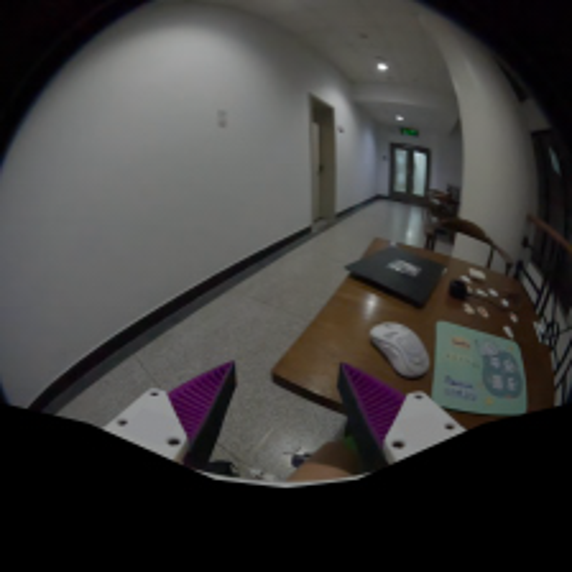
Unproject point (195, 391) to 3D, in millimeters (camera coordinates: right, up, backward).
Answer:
(-49, -58, -104)

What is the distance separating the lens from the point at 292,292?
193.5 centimetres

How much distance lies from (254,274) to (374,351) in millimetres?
1972

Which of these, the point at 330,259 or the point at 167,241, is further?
the point at 330,259

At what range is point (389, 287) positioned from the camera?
487mm

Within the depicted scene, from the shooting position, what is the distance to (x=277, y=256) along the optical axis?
8.600ft

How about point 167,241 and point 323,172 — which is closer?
point 167,241

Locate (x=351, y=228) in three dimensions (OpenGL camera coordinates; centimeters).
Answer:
(109.0, 95.6, -358.4)

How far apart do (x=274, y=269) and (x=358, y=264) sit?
1.764m

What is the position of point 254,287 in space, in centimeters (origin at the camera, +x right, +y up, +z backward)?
(-29.4, -1.8, -202.1)

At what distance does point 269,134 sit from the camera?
1.947m

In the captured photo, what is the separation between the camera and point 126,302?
4.248ft

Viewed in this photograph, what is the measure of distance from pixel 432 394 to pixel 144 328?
1.807m

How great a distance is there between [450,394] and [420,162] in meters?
7.248

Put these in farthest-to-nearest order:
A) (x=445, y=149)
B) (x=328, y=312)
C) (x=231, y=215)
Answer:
(x=445, y=149) > (x=231, y=215) > (x=328, y=312)

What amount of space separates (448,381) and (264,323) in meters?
1.397

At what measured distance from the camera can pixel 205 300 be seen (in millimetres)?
1859

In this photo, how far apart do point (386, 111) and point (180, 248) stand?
19.183 feet

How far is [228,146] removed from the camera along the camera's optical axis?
1616mm

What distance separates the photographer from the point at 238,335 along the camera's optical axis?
58.18 inches

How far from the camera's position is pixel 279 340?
4.698ft

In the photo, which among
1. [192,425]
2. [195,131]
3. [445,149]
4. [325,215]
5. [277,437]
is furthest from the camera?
[445,149]

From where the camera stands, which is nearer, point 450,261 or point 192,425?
point 192,425
